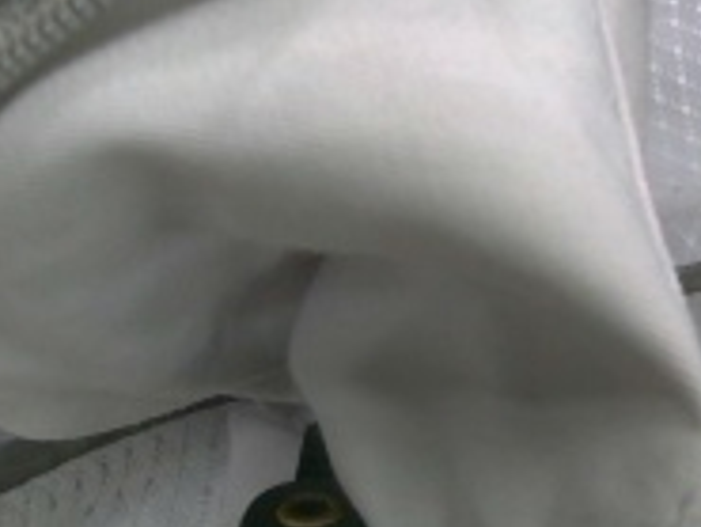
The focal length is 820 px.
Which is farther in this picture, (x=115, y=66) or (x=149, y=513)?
(x=149, y=513)

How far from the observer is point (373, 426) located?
0.235 feet

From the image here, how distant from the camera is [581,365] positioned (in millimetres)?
61

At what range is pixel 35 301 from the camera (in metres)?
0.075

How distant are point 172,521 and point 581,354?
3.64 inches

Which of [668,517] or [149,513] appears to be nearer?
[668,517]

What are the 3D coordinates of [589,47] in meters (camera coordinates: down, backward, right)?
(-0.016, -0.060, 0.017)

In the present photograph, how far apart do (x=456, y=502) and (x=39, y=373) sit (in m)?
0.044

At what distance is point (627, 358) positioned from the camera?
59 mm

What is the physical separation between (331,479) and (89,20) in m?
0.045

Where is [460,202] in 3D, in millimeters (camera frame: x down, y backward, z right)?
(-4, -58, 8)

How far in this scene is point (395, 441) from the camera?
0.233 feet

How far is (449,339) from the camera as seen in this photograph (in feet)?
0.218

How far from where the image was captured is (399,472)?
2.79 inches

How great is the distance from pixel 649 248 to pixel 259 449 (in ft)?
0.330

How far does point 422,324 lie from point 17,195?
0.034m

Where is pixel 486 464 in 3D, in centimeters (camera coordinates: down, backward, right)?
(1.7, -6.7, 1.1)

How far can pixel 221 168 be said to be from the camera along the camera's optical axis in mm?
63

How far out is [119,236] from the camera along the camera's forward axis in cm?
7.0
